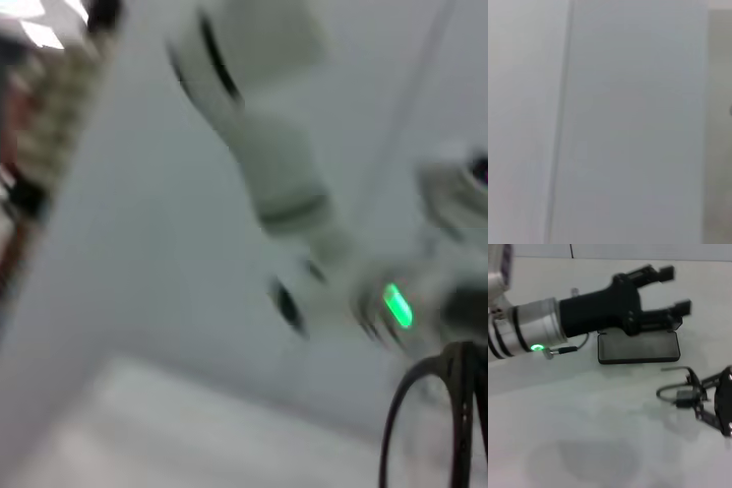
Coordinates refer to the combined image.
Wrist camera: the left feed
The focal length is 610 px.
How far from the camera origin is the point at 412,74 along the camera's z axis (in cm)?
80.4

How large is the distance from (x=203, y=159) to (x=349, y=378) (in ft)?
1.136

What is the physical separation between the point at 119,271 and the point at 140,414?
217 mm

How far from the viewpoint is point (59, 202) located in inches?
32.03

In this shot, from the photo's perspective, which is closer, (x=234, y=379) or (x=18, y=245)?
(x=234, y=379)

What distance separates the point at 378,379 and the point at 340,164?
0.288 m

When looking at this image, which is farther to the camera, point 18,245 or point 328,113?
point 18,245

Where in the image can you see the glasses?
(464, 428)

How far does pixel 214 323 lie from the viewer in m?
0.811

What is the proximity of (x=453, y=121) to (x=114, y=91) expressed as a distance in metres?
0.441

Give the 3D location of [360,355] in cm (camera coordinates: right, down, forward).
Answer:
(15.4, 14.7, 81.1)

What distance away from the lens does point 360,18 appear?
806 mm

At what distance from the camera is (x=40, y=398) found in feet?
2.695

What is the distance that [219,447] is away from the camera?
2.132 feet

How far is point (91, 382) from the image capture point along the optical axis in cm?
81.9

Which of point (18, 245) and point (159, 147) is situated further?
point (18, 245)

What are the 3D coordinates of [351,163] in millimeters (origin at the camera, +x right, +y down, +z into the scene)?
(140, -106, 803)

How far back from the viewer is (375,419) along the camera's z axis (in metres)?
0.815
